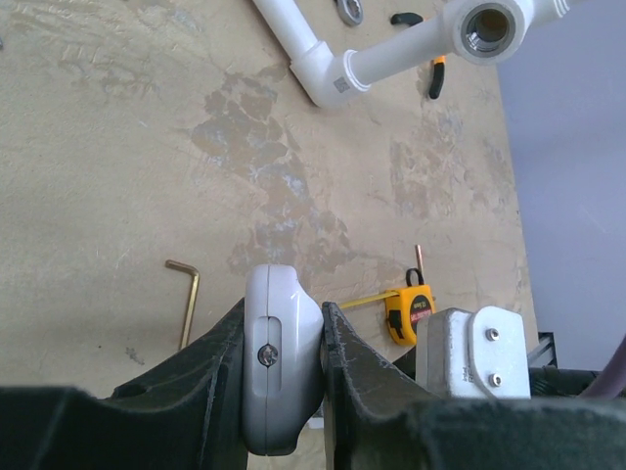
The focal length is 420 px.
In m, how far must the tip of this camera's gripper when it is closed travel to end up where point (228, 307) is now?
0.127

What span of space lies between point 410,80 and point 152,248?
0.372 meters

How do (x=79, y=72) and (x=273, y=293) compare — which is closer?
(x=273, y=293)

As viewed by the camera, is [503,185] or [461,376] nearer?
[461,376]

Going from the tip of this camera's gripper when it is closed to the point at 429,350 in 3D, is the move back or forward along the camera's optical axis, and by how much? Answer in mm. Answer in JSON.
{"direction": "forward", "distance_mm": 41}

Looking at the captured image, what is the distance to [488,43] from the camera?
231mm

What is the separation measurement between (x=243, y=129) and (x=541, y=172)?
629 mm

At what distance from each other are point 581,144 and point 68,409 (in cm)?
81.7

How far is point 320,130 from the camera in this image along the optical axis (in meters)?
0.355

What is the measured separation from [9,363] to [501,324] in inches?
8.54

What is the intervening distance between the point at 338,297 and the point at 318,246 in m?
0.046

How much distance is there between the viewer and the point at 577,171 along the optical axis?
693 mm

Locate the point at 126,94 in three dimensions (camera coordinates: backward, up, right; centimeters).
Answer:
(-23.6, 7.9, -10.5)

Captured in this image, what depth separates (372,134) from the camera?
412 mm

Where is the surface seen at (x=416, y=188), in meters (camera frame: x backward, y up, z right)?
(-0.460, 0.051, 0.113)

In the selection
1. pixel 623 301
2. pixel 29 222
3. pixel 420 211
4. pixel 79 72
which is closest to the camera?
pixel 29 222

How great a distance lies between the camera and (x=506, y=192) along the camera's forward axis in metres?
0.674

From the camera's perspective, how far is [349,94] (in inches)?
12.80

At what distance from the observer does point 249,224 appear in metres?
0.288

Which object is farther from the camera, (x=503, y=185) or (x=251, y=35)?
(x=503, y=185)

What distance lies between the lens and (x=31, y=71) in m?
0.203

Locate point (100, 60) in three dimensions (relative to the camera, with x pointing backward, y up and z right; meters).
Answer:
(-0.228, 0.095, -0.116)

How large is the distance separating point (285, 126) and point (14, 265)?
20.3 centimetres

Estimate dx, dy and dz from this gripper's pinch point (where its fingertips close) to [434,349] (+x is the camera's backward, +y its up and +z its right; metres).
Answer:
(-0.038, -0.025, 0.062)

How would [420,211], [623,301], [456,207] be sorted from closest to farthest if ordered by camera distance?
1. [420,211]
2. [456,207]
3. [623,301]

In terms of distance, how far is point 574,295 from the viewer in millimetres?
704

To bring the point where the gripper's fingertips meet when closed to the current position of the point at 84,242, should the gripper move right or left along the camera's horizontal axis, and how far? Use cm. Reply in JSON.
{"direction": "left", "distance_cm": 10.7}
